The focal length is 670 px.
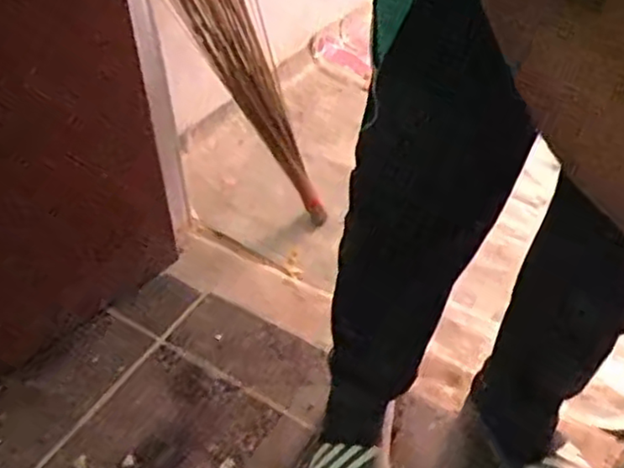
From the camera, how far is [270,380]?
110.0 centimetres

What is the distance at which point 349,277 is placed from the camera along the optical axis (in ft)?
2.766

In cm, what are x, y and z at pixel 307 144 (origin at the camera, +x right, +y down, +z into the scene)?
(-1.0, -23.4, 171.3)

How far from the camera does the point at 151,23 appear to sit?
1064mm

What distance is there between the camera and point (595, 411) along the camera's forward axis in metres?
1.040

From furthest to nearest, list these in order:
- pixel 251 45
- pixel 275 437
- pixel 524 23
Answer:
pixel 251 45, pixel 275 437, pixel 524 23

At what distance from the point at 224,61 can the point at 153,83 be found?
0.171m

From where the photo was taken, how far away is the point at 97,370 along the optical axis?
1.102m

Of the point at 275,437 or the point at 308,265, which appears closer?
the point at 275,437

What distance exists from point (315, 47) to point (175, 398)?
1098 mm

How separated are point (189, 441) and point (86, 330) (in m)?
0.261

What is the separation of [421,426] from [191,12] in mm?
789

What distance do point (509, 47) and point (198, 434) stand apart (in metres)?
0.849

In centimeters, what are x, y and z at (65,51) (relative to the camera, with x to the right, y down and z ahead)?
(-28.9, -21.5, 78.6)

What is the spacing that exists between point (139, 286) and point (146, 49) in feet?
1.396

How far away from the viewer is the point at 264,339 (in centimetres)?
116.6

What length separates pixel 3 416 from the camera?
105.6 cm

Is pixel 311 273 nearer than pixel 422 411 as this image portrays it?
No

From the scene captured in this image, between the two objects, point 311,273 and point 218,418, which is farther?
point 311,273

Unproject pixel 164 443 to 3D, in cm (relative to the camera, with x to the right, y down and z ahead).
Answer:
(-21.5, 30.4, 103.2)

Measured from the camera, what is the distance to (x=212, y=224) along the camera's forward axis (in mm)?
1412

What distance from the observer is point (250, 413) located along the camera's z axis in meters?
1.053

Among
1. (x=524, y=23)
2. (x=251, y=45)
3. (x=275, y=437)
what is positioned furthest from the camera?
(x=251, y=45)
